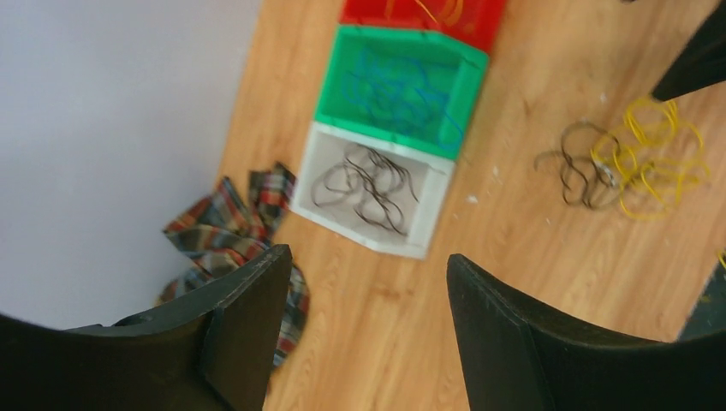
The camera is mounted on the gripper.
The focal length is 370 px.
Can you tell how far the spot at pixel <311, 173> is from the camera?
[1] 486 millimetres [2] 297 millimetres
1
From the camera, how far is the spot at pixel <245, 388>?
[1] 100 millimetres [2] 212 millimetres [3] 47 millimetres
1
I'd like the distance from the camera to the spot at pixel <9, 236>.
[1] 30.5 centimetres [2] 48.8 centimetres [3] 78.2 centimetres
2
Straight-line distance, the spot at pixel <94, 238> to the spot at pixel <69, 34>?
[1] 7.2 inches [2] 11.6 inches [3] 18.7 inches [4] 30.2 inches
2
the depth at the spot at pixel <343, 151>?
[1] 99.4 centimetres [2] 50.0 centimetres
2
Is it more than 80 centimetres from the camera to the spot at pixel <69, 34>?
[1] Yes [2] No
2
